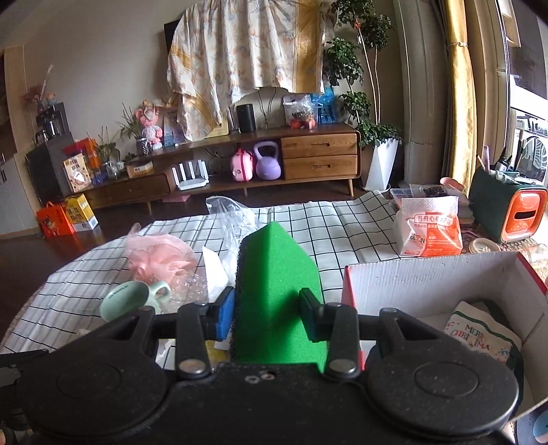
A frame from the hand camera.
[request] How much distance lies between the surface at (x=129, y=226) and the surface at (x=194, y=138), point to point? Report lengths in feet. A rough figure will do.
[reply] 3 feet
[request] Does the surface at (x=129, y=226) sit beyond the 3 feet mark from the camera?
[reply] yes
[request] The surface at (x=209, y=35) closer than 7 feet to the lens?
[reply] yes
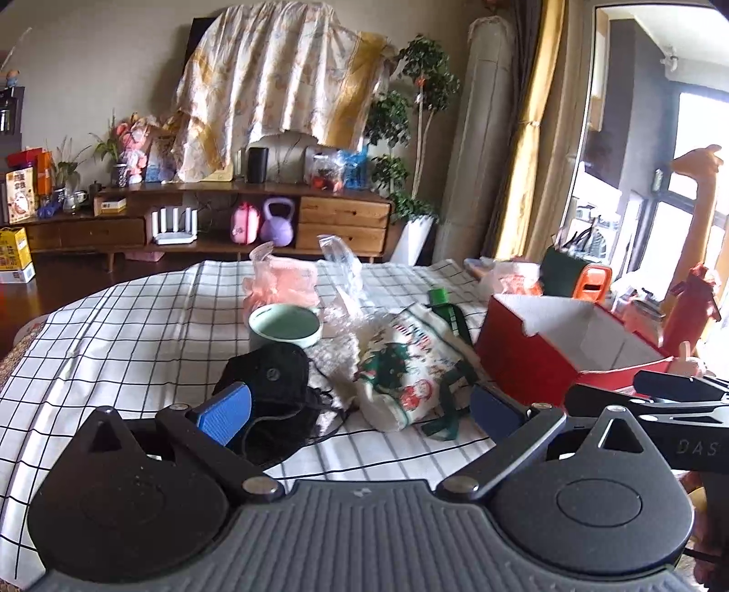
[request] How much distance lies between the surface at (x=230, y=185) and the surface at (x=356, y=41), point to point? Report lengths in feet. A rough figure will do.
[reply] 4 feet
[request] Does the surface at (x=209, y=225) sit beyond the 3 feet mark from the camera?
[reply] yes
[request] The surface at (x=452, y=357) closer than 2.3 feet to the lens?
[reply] yes
